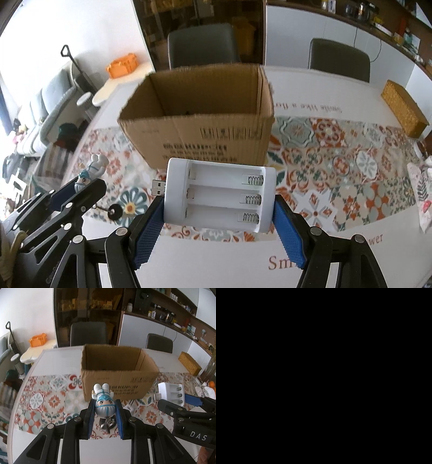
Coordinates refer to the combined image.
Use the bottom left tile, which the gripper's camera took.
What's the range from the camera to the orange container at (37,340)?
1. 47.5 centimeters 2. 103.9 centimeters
2
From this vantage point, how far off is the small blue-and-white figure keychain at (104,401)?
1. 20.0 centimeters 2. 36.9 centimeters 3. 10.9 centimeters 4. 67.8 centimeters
3
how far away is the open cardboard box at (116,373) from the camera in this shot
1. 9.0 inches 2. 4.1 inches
1
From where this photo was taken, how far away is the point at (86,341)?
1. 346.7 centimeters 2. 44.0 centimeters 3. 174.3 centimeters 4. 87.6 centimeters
4
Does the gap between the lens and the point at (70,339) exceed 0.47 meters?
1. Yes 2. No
1
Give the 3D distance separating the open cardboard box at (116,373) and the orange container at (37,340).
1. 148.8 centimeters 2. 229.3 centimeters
1
